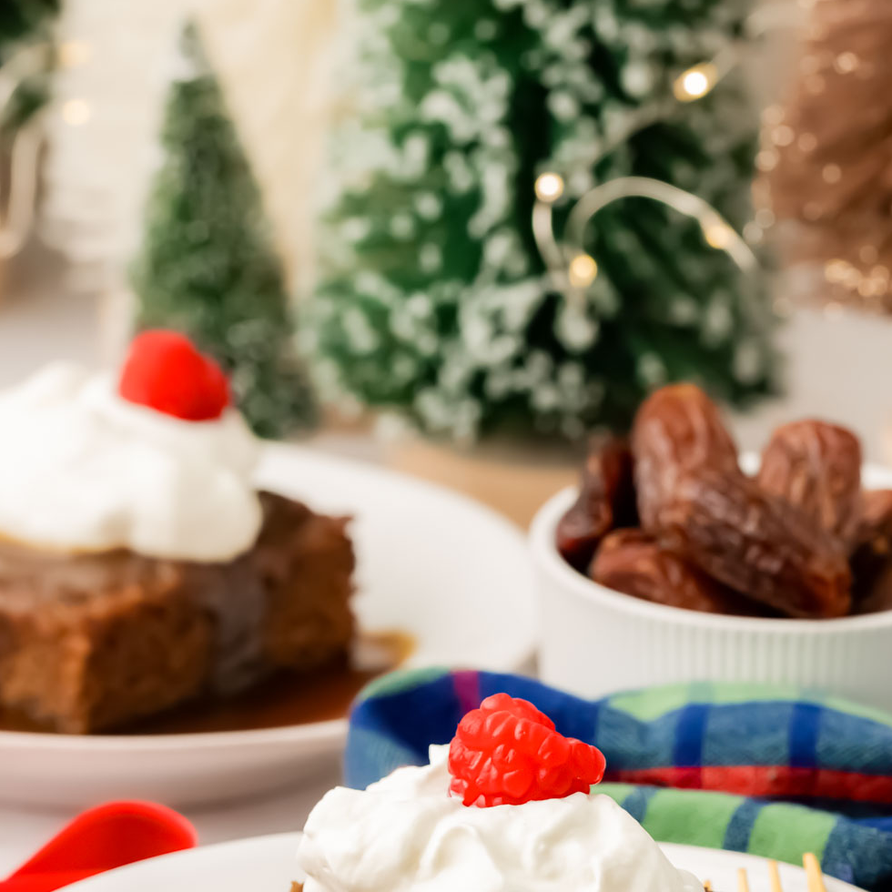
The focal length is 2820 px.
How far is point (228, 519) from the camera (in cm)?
69.8
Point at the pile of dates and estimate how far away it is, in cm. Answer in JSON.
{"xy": [754, 520], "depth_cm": 58.5}
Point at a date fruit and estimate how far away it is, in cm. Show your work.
Position in the image: (755, 543)
Opposite edges: (663, 491), (850, 599)
Span in the image = sqrt((850 - 663)**2 + (599 - 491)**2) = 216 px
Actual span ~ 4.5 cm
Distance = focal length * actual span / span in the image = 2820 * 4.5 / 216 = 58.8 cm
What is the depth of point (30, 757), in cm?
62.2
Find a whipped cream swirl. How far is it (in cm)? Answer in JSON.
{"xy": [490, 884], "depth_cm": 46.4}
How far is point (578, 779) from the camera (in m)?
0.482
